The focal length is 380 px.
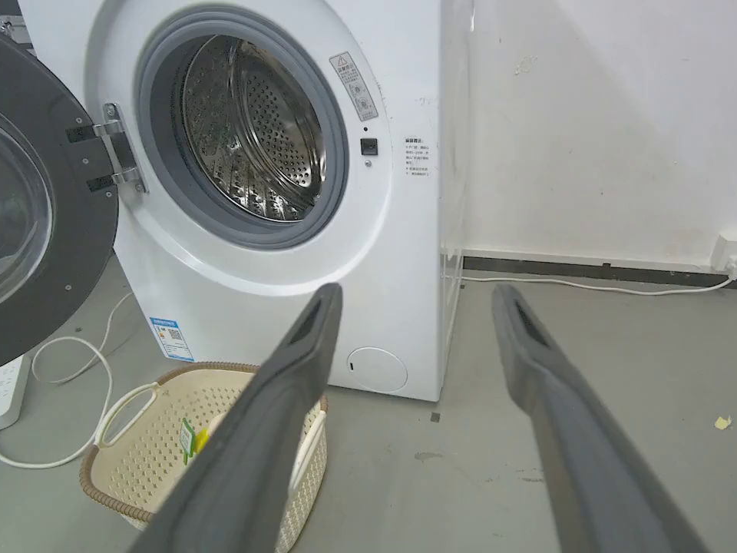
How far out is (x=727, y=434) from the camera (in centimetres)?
57.0

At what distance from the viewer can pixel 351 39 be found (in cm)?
43.0

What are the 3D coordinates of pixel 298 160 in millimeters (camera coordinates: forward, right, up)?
(928, -169, 281)

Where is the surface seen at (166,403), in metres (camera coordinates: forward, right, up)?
(0.632, -0.324, -0.204)

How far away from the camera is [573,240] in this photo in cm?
97.0

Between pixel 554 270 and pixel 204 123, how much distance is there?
0.92m

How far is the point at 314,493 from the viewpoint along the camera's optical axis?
1.830 feet

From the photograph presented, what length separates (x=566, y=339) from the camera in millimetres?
820

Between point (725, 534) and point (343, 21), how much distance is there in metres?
0.82

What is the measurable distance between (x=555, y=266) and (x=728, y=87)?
0.55m

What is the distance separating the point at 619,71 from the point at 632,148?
17.6 centimetres

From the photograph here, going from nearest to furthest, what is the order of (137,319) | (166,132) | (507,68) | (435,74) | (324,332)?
(324,332) < (435,74) < (166,132) < (507,68) < (137,319)

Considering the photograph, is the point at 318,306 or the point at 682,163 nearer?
the point at 318,306

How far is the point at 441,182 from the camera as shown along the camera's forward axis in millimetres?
471

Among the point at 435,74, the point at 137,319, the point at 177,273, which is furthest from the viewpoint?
the point at 137,319

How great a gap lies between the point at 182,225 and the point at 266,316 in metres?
0.21

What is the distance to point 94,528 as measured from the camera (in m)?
0.58

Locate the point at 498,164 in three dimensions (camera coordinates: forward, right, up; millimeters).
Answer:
(938, 334, 289)

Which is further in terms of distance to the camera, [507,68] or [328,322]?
[507,68]

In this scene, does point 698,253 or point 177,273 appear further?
point 698,253

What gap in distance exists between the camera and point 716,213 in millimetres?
823

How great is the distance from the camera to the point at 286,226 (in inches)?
25.93

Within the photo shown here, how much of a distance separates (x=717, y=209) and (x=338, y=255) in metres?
0.93
